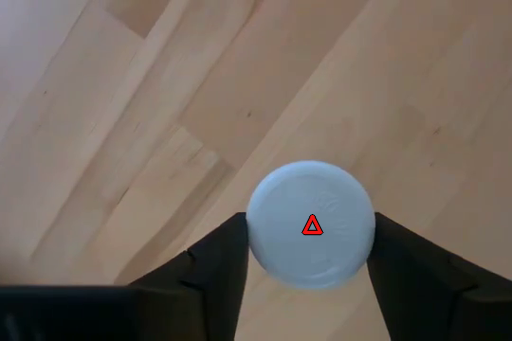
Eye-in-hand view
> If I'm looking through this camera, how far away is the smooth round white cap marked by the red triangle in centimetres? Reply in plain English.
The depth is 9.3 cm.
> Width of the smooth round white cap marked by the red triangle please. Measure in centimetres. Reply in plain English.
I'd estimate 3.9 cm.
